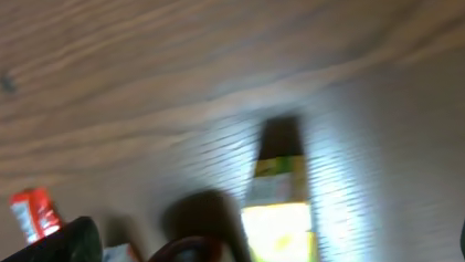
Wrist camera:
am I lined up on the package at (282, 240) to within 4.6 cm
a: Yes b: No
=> b
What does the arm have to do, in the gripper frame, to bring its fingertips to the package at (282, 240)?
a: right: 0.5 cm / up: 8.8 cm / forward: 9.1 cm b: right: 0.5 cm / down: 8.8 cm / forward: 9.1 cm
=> b
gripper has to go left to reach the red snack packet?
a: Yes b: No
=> a
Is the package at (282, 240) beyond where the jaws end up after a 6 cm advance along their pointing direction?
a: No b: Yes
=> b
